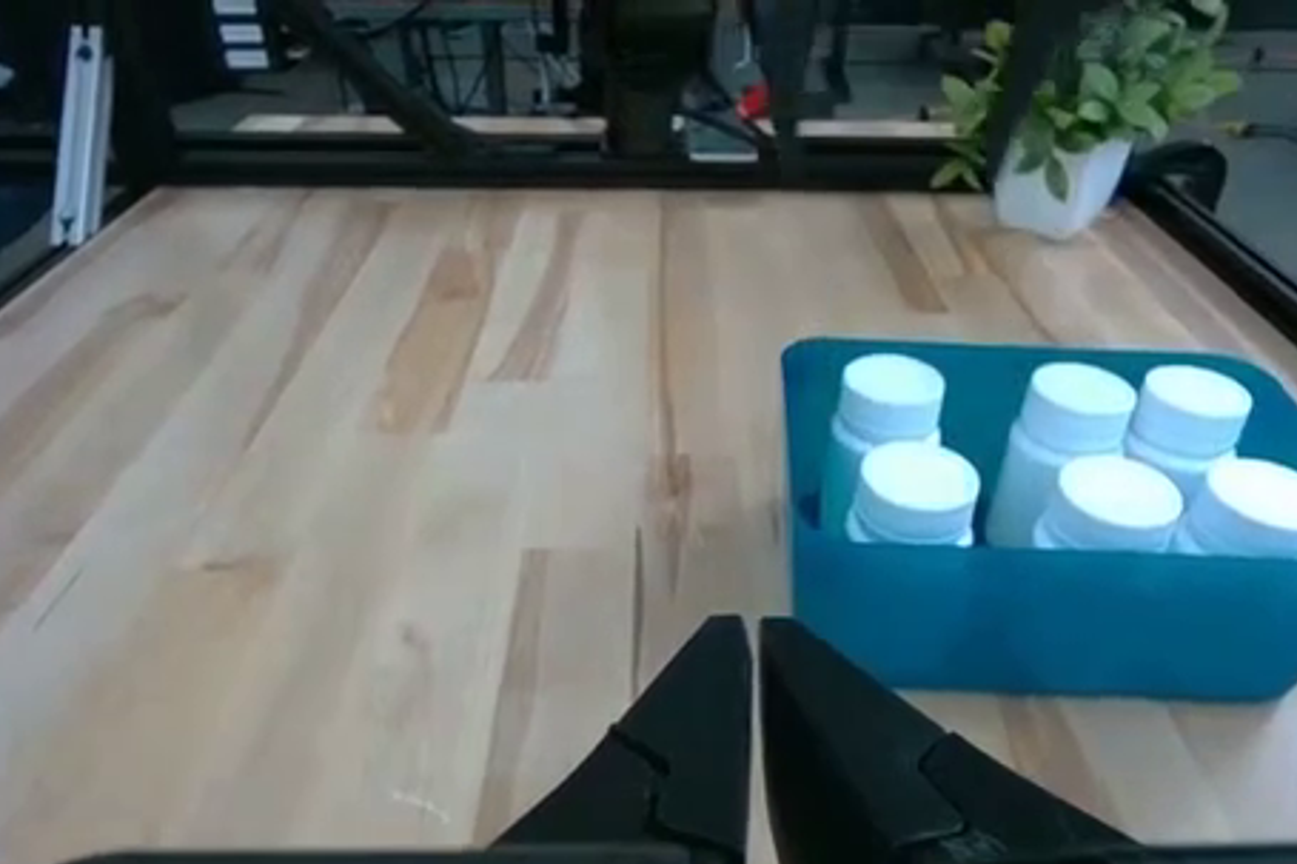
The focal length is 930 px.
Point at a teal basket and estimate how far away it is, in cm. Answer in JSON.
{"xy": [1212, 628], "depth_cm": 28.6}
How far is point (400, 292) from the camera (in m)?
0.551
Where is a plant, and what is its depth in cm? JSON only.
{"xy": [1135, 81], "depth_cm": 54.7}
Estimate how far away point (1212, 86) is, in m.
0.551
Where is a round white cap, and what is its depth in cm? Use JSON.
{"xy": [1192, 400], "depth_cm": 32.4}
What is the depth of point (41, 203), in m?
0.691
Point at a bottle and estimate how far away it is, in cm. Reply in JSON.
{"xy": [1078, 397], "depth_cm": 32.7}
